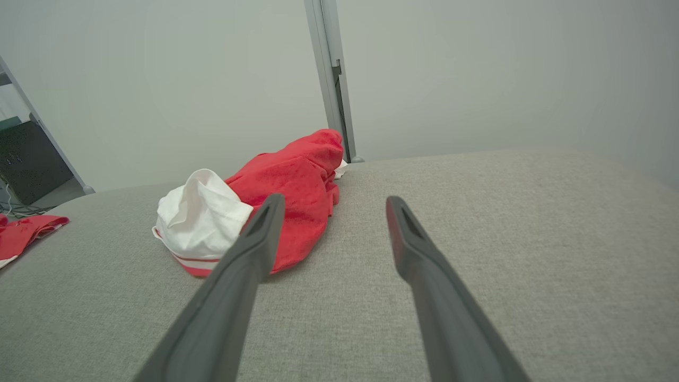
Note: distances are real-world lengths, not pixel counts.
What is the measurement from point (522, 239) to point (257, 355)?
0.242 metres

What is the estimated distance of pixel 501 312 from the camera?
0.591 feet

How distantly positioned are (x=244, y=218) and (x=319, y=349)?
0.114 metres

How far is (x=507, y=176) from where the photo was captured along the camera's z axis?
0.326m

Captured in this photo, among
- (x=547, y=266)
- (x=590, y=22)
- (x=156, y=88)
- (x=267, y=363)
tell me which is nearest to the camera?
(x=267, y=363)

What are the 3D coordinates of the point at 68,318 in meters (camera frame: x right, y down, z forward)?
(-0.261, 0.127, 0.236)

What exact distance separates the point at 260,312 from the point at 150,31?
768 millimetres

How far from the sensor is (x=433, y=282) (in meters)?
0.070

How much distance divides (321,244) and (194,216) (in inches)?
4.78

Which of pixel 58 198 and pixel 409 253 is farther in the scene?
pixel 58 198

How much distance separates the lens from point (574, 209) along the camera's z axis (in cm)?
25.4

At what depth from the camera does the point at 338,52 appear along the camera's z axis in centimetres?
60.7

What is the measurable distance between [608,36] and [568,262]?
0.613 m

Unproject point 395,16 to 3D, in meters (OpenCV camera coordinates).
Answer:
(0.125, -0.368, 0.551)

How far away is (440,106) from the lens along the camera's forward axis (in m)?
0.634

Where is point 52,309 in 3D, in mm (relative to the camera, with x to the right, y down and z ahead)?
(-294, 126, 249)

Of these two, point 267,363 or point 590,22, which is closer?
point 267,363

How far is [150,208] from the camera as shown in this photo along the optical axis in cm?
40.4

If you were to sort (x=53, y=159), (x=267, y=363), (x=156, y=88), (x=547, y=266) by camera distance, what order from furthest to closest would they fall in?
(x=53, y=159)
(x=156, y=88)
(x=547, y=266)
(x=267, y=363)

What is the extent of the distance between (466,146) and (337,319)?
620mm

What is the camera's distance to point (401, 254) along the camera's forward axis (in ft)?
0.277

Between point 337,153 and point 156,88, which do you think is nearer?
point 337,153

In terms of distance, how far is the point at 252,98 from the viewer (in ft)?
2.259
